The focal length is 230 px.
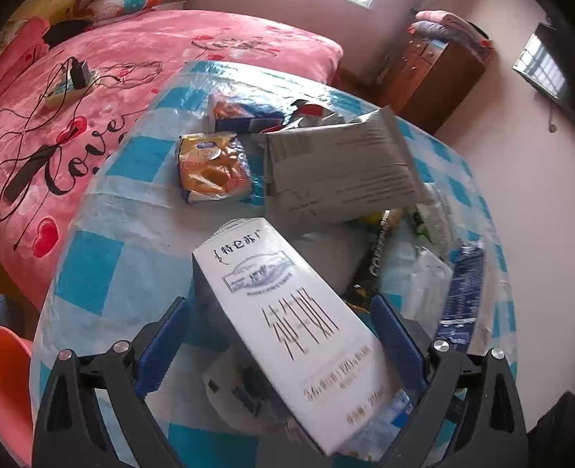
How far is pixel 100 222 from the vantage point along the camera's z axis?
5.27 inches

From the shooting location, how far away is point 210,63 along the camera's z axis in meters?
0.289

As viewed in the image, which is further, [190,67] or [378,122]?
[190,67]

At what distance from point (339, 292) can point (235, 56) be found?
677mm

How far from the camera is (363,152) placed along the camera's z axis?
0.539 feet

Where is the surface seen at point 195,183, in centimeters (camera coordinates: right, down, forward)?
(-6.9, -3.8, 16.0)

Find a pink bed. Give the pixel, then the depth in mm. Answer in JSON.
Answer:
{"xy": [118, 105], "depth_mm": 325}

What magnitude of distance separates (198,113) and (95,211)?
0.498 ft

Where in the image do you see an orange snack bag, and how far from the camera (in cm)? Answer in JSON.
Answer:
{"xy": [213, 169], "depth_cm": 16.8}

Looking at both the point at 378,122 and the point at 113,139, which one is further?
the point at 113,139

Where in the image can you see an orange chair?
[3, 379]

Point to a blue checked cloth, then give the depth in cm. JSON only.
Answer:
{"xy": [89, 274], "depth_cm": 11.5}

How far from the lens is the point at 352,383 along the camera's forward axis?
2.92 inches

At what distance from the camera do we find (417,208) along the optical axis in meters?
0.217

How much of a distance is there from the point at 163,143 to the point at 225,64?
0.742 ft

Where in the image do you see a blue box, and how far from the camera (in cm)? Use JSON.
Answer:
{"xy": [246, 117], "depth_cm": 19.9}

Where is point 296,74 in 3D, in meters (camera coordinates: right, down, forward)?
(0.028, -0.450, 0.536)

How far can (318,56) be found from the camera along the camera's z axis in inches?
28.26

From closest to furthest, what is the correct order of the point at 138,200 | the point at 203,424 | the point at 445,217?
the point at 203,424
the point at 138,200
the point at 445,217

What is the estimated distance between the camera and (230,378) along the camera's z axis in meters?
0.102

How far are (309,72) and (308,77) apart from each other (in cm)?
5.2

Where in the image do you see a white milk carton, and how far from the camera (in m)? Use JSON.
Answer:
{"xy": [295, 319], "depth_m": 0.089}

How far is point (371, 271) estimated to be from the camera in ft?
0.514
